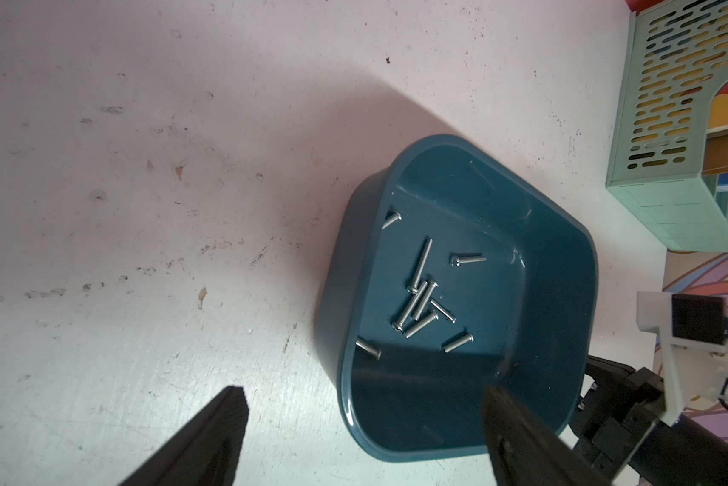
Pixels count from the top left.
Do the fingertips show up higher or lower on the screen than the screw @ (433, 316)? In the 2D image, the fingertips appear lower than the screw @ (433, 316).
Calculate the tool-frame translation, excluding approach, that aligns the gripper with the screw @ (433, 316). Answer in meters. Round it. You'd move 0.06 meters to the right and 0.07 meters down.
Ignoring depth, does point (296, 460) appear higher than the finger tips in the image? No.
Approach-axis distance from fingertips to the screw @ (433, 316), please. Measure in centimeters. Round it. The screw @ (433, 316): 12 centimeters.
